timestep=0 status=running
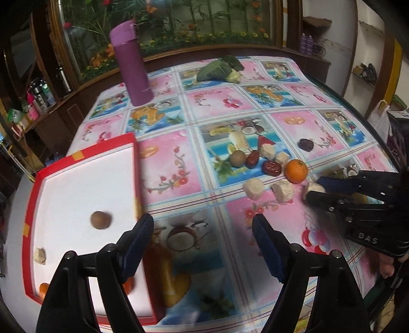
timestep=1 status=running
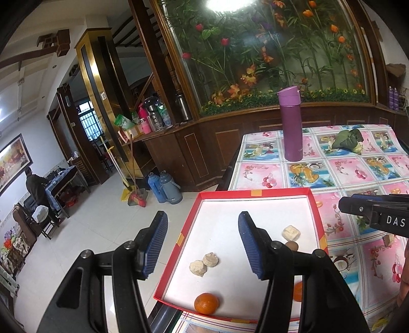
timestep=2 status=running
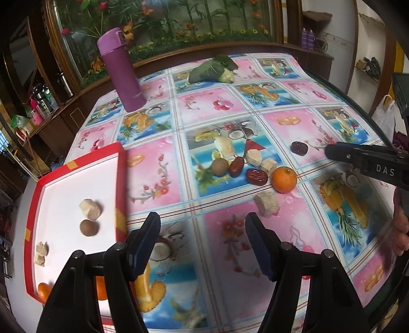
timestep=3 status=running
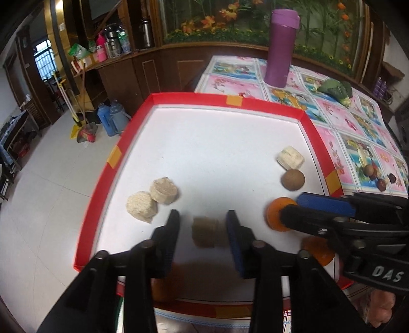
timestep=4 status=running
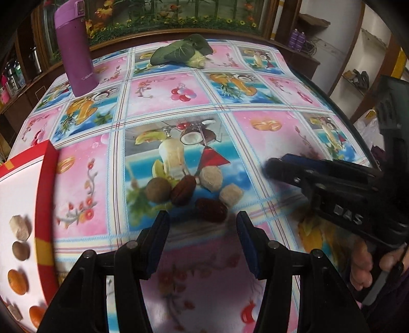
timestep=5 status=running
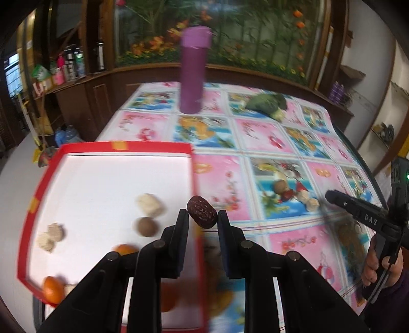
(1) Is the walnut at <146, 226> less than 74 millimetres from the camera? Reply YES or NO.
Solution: NO
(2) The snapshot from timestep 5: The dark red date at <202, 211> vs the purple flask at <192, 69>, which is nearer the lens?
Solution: the dark red date
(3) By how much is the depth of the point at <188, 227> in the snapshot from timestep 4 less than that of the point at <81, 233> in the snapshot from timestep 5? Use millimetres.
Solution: 21 millimetres
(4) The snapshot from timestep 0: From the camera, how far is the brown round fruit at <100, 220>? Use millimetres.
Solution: around 151 millimetres
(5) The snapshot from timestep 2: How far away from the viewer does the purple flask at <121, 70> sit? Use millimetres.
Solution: around 261 millimetres
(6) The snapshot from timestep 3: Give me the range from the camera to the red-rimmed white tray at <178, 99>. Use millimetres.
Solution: around 228 millimetres
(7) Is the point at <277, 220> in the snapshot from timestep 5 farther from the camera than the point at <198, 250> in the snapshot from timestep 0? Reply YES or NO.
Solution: YES
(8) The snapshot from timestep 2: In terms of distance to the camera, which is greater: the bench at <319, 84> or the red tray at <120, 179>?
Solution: the bench
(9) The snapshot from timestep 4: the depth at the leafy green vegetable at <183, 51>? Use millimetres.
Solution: around 254 millimetres
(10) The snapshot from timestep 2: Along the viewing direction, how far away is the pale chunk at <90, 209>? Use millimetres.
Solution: around 163 millimetres
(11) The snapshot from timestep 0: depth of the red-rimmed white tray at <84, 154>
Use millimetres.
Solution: around 220 millimetres
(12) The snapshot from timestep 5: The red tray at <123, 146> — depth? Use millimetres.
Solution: around 234 millimetres
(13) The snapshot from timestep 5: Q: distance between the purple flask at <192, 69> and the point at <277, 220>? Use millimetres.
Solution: around 332 millimetres
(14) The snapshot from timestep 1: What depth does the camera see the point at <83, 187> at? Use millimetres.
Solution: around 3118 millimetres
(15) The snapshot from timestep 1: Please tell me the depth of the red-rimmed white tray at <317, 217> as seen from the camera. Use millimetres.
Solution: around 222 millimetres
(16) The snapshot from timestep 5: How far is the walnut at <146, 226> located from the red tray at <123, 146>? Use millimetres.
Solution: around 146 millimetres
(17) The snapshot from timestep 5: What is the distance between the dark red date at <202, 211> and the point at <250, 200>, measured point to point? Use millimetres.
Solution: around 124 millimetres
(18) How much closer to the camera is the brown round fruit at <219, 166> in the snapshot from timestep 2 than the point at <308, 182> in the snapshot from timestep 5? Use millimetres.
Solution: 70 millimetres
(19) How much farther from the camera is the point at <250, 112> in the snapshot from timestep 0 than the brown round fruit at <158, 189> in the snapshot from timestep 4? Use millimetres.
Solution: 155 millimetres
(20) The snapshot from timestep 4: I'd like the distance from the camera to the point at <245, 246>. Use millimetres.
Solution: around 90 millimetres
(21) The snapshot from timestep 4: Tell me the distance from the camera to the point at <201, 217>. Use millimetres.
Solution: around 129 millimetres
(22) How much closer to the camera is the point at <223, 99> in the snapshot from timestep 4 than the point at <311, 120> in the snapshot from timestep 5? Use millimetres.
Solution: 233 millimetres
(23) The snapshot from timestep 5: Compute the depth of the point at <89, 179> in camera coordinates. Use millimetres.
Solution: around 201 millimetres
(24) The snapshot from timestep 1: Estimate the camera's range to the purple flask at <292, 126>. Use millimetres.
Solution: around 368 millimetres
